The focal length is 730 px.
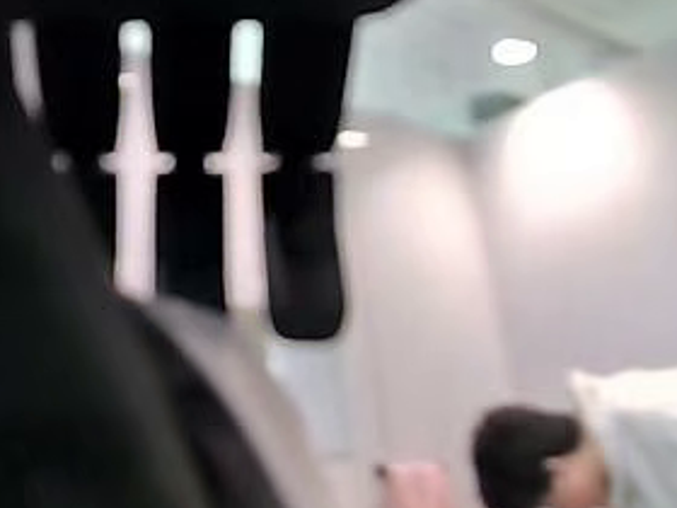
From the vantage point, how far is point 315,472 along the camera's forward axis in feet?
0.344

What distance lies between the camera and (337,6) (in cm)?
8.3

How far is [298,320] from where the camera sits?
13.7cm

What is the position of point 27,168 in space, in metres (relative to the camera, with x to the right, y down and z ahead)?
(-0.026, -0.007, 0.058)

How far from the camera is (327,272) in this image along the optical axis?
0.137 meters

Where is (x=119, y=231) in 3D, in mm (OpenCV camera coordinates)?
(-36, -4, 118)

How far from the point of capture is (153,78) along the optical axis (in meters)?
0.111

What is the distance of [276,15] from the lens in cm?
8.6

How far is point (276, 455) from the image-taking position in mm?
95

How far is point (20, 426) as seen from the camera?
63mm

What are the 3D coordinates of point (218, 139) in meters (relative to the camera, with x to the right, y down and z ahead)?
(-0.020, -0.019, 0.122)

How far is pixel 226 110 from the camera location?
0.120 m

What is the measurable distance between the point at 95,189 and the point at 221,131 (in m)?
0.024
